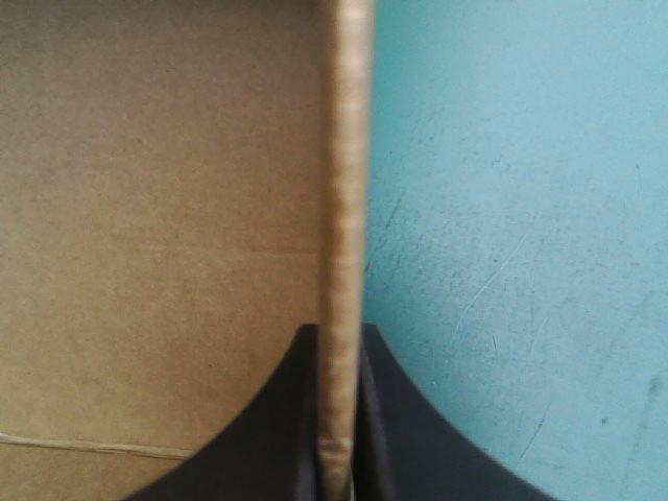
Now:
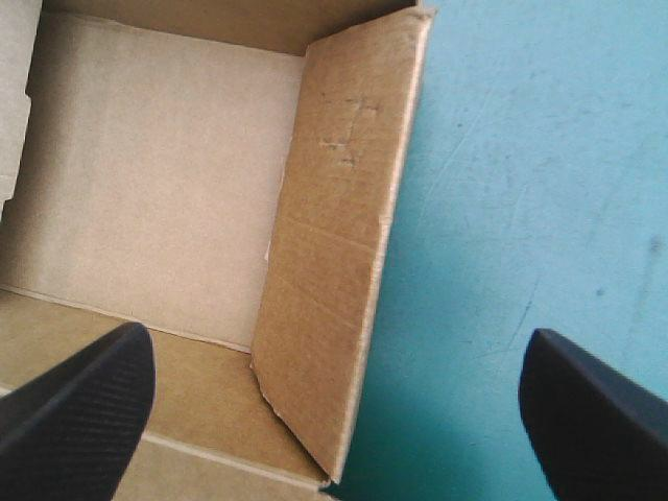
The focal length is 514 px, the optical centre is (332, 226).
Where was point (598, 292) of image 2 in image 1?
[603, 421]
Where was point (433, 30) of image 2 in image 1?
[480, 185]
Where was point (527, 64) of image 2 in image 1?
[554, 221]
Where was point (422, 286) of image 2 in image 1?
[450, 390]
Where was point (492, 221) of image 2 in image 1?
[515, 343]
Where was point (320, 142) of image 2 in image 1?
moved
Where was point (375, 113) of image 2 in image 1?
moved
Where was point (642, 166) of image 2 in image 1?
[646, 317]
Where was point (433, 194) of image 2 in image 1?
[468, 313]
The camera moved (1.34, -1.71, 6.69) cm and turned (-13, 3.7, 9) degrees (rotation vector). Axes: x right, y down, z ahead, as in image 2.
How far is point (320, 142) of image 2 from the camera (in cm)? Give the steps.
Match in image 1: it moved, so can't triangulate
Depth ≈ 23.8 cm
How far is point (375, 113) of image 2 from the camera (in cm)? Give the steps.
Match in image 1: it moved, so can't triangulate
Depth ≈ 20.1 cm
